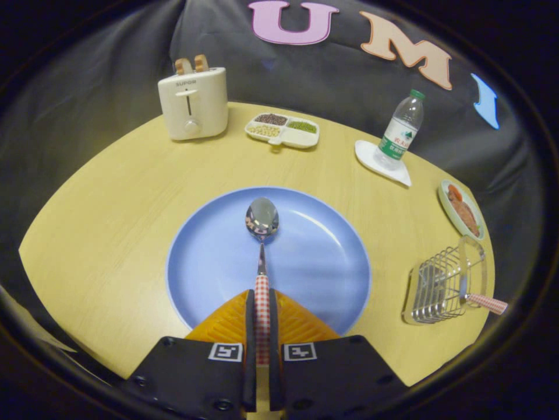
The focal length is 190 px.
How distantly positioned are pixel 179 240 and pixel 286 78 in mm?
653

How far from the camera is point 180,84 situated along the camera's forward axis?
234mm

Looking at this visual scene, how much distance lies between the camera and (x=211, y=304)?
15.7 centimetres

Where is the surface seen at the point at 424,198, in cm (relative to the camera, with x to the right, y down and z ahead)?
(33.8, -3.6, 34.7)

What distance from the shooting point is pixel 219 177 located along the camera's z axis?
0.955ft

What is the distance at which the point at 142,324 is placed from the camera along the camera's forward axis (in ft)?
0.43

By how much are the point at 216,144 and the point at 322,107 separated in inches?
17.02

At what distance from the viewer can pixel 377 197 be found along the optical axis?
1.031 ft

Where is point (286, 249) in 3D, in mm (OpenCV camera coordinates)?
(9, 52, 215)

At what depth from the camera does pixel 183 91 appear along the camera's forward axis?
24.8 cm

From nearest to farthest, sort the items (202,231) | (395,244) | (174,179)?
(202,231), (395,244), (174,179)

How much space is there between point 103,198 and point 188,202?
7.13 inches

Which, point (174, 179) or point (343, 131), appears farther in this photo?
point (343, 131)

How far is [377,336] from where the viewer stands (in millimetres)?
155

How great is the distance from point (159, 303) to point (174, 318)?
0.086 ft

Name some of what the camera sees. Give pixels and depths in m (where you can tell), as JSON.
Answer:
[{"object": "blue plate", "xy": [319, 262], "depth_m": 0.207}, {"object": "wire cutlery holder", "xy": [441, 286]}]

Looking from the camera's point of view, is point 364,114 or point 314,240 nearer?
point 314,240

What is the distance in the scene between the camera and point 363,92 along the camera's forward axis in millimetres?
465
